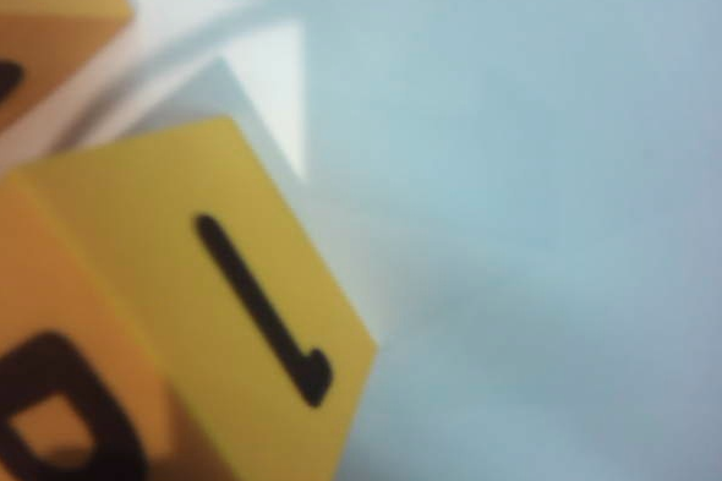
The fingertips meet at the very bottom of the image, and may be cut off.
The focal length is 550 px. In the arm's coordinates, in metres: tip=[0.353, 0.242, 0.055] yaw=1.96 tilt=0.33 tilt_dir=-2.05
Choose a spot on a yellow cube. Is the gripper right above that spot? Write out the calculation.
Yellow cube: pixel (157, 355)
Going straight down, the gripper lands at: (320, 401)
Offset right in the image ≈ -0.004 m
Offset up in the image ≈ 0.036 m
Image right, in the arm's axes = (cos(yaw), sin(yaw)) = (cos(1.96), sin(1.96)) = (-0.379, 0.925)
Image up, in the arm's axes = (-sin(yaw), cos(yaw)) = (-0.925, -0.379)
Move = offset right × image right + offset up × image up = -0.004 × (-0.379, 0.925) + 0.036 × (-0.925, -0.379) = (-0.032, -0.017) m
Goal = tip + move = (0.353, 0.242) + (-0.032, -0.017) = (0.321, 0.225) m
Distance to move = √((-0.032)² + (-0.017)²) = 0.036 m
Lined up (within 0.02 m)? 0.036 ≥ 0.02, so no
